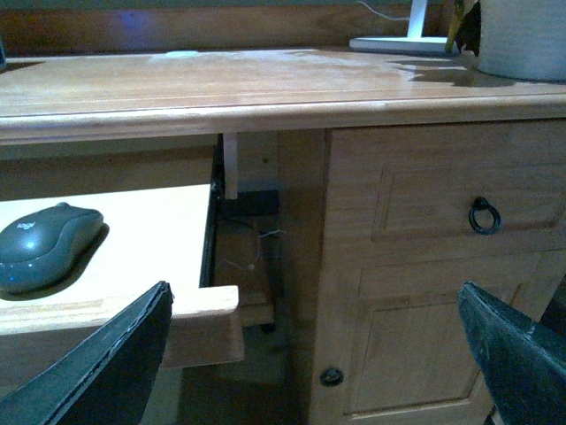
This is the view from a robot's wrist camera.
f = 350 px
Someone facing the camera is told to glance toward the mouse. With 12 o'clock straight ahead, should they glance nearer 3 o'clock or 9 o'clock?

3 o'clock.

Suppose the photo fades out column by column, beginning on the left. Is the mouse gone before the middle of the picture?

Yes.

